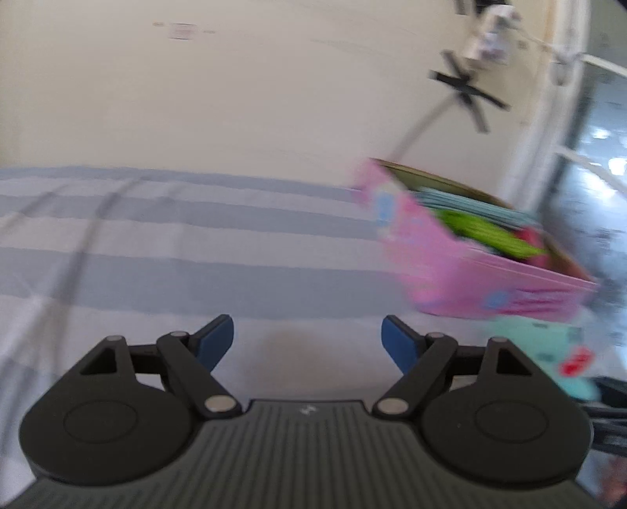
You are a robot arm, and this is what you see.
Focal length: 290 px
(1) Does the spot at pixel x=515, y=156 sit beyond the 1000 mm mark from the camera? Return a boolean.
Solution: false
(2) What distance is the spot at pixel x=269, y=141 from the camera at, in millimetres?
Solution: 432 mm
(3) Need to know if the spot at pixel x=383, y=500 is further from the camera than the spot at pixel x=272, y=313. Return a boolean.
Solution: false
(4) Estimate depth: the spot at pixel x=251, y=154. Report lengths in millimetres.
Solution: 437 mm
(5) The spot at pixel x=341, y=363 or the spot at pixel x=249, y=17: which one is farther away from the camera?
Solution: the spot at pixel x=249, y=17
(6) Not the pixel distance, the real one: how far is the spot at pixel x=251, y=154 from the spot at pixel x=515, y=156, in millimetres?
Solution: 627 mm
